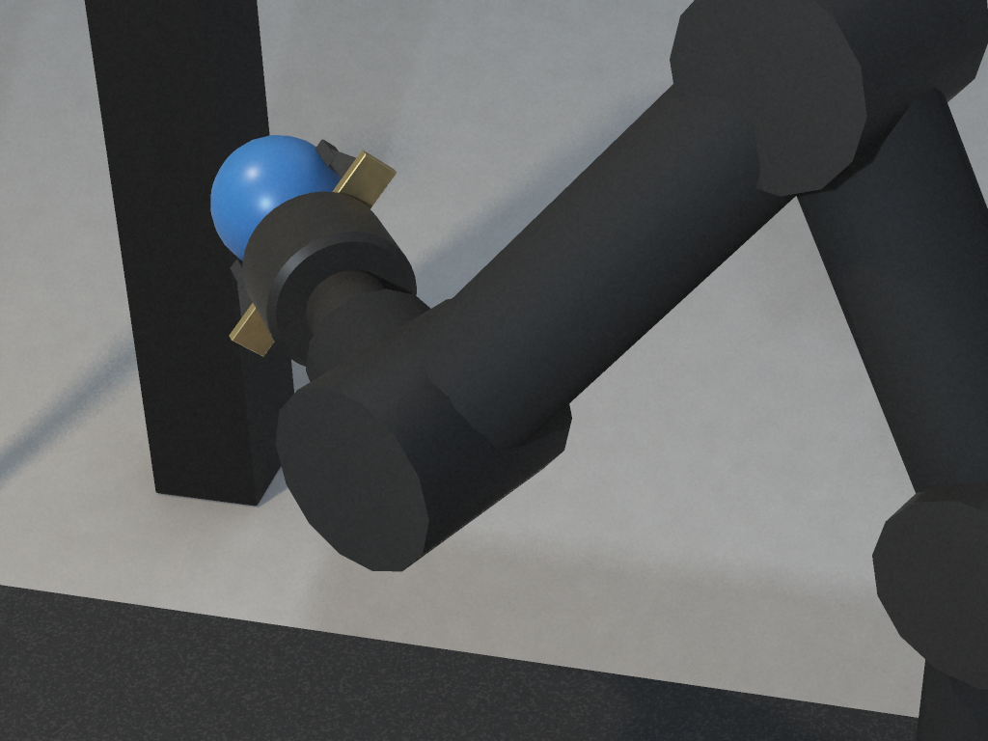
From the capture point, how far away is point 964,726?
0.824 metres

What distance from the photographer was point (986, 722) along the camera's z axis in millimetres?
815

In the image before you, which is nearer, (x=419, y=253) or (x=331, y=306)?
(x=331, y=306)

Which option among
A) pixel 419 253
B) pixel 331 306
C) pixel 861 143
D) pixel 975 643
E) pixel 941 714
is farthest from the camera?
pixel 419 253

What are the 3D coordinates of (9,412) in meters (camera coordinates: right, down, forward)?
(-0.663, 0.057, 2.668)

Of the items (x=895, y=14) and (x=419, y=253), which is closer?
(x=895, y=14)

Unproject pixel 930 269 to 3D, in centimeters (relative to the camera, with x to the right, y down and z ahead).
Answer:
(16.7, -3.9, 74.6)

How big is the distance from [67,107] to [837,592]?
186.1 cm

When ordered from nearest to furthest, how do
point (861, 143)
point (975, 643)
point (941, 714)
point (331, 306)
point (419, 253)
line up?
point (861, 143) → point (975, 643) → point (941, 714) → point (331, 306) → point (419, 253)

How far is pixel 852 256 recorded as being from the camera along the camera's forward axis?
75.5cm

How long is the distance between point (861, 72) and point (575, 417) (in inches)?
75.91

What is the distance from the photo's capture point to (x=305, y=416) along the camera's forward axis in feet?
2.659

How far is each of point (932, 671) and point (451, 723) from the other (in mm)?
272

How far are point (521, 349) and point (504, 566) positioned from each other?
1.581m

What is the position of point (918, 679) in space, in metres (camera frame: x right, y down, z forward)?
(0.468, 0.342, 2.155)

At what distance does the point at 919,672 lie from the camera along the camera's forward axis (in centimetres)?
216.5

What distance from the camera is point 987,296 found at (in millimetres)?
752

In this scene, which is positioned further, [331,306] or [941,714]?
[331,306]

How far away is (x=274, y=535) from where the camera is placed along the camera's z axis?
241.4 cm

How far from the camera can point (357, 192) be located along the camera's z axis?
38.22 inches

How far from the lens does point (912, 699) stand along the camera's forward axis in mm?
2129

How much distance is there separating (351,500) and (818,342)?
6.641ft

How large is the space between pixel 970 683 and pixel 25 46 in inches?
128.78
